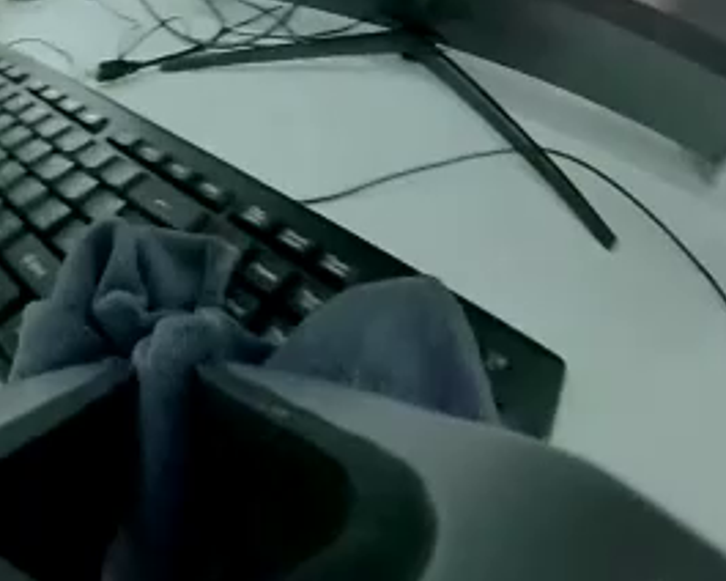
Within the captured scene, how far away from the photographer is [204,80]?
261mm

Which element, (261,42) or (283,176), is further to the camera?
(261,42)

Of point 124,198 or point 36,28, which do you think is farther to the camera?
point 36,28

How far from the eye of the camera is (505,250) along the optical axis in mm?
238

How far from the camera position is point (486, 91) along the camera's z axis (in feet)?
1.016

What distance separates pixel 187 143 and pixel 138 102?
9.6cm

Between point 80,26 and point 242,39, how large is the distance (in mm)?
169

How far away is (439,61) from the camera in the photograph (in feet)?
1.069

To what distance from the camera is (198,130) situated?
22.9 cm

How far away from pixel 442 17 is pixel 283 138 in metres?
0.224

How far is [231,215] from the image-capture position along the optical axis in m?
0.157

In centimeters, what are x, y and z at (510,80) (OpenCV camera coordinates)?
(14.5, -17.4, 36.5)

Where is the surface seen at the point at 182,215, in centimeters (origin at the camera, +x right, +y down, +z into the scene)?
(-7.1, -2.8, 15.6)

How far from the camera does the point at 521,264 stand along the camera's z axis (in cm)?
23.6

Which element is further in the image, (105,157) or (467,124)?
(467,124)

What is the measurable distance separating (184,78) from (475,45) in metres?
0.270

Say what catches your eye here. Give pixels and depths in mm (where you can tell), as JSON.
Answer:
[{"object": "black keyboard", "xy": [17, 171], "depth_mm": 141}, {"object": "grey cloth", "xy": [182, 300]}]

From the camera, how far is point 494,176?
0.275 m
